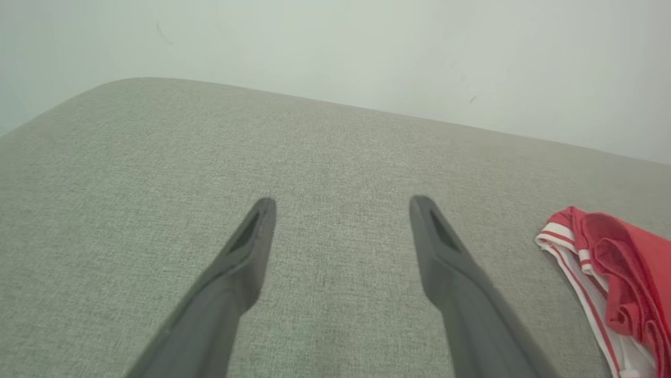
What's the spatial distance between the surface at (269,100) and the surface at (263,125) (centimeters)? roughly 9.3cm
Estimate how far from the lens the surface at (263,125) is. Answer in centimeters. roughly 35.5cm
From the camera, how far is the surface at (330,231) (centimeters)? roughly 23.9cm
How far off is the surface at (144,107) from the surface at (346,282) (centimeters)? roughly 30.9cm
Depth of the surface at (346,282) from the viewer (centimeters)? roughly 21.0cm
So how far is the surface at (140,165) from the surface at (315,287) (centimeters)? roughly 18.2cm
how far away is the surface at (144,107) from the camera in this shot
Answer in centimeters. roughly 36.9cm
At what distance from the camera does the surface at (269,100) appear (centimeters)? roughly 43.5cm
